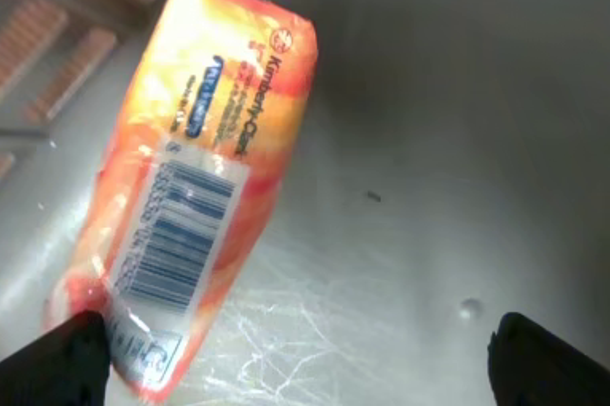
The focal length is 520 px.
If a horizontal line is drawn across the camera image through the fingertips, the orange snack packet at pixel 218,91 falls above it.
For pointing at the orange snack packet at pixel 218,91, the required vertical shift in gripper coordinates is up.
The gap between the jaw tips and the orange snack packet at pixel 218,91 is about 47 mm.
